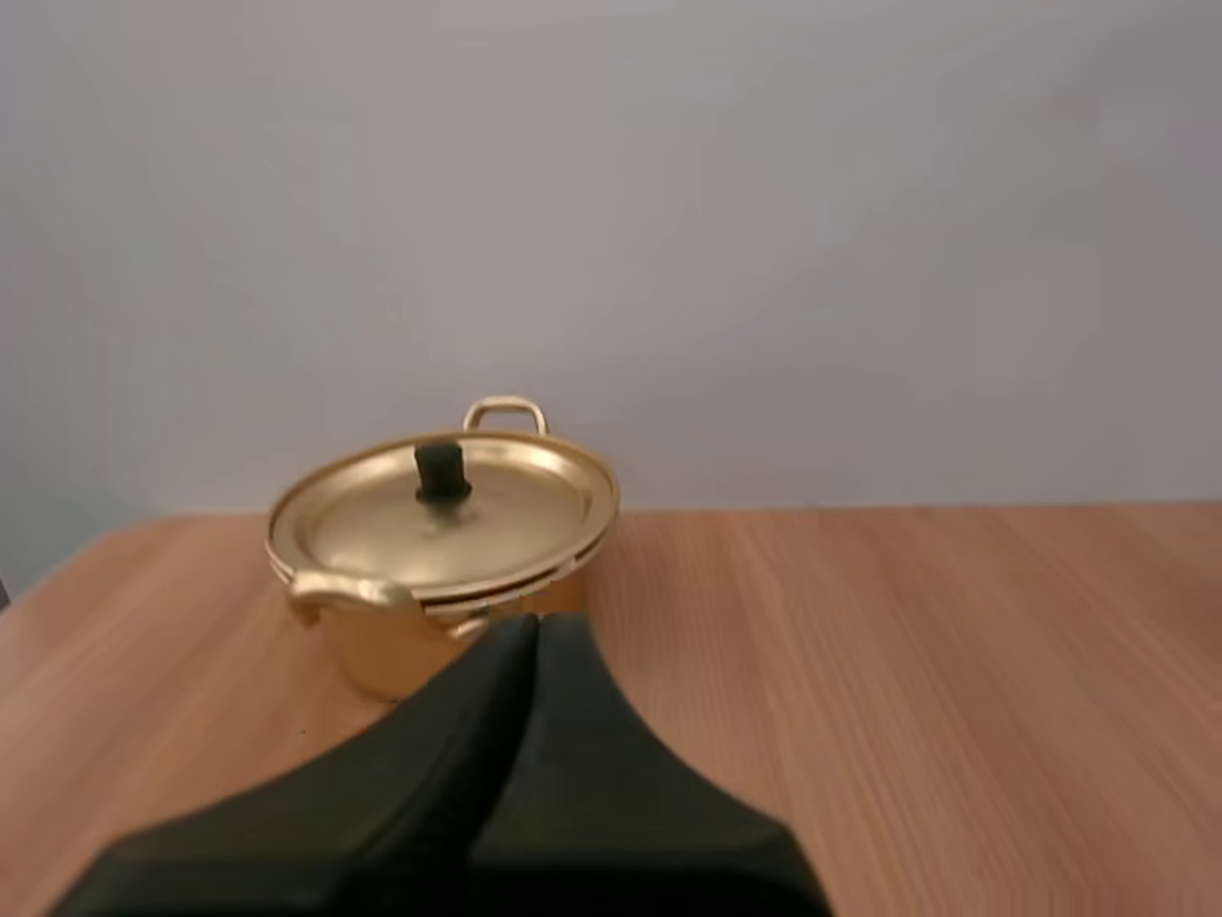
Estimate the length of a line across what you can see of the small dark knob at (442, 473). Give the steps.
Physical size ~ 2.9 cm
Opposite edges: (441, 442), (444, 503)
Size in pixels = sqrt((444 - 441)**2 + (503 - 442)**2) = 61 px
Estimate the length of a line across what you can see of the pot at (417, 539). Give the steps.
Physical size ~ 16.7 cm
Opposite edges: (297, 614), (604, 464)
Size in pixels = sqrt((604 - 297)**2 + (614 - 464)**2) = 342 px
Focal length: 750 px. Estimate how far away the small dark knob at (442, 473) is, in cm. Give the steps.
Depth = focal length * physical size / size in pixels = 750 * 2.9 / 61 = 35.7 cm
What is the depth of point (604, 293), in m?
0.453
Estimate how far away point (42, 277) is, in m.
0.453
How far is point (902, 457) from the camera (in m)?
0.497
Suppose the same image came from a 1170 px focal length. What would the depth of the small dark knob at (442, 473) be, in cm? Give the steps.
Depth = focal length * physical size / size in pixels = 1170 * 2.9 / 61 = 55.6 cm
